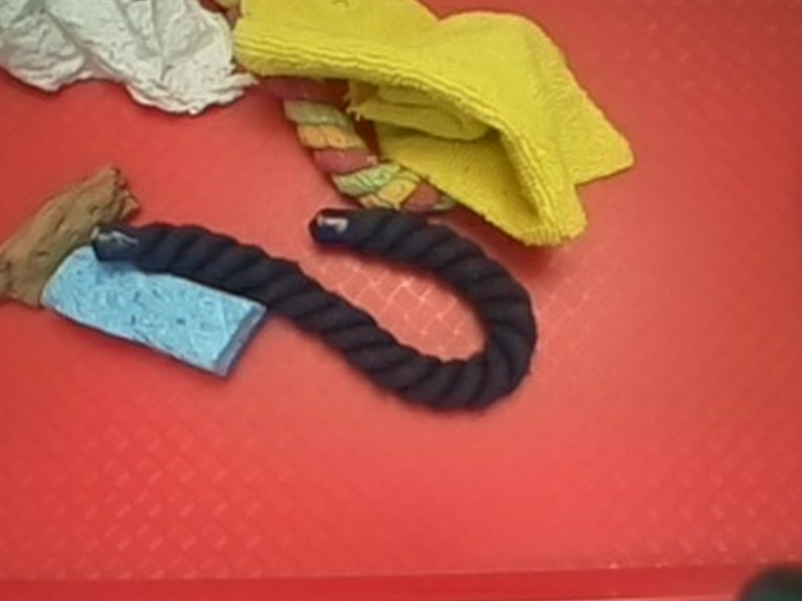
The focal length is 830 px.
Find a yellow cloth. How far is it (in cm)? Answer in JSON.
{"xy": [476, 104], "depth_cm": 24.2}
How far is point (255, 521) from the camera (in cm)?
29.4
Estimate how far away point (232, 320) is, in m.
0.285
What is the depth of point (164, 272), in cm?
28.8
